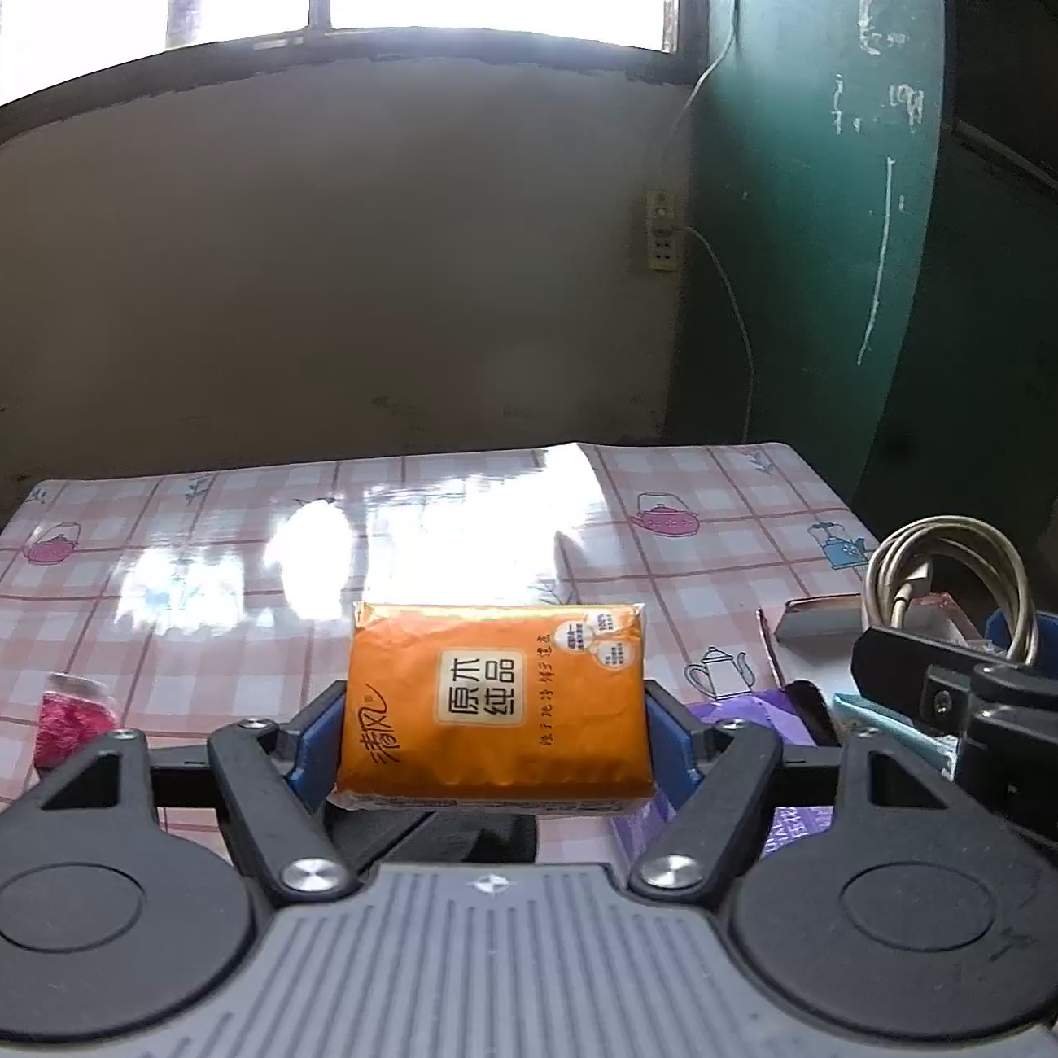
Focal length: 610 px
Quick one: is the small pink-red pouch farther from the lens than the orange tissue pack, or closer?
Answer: farther
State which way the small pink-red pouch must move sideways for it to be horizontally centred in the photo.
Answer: right
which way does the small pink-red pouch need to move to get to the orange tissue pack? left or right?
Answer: right
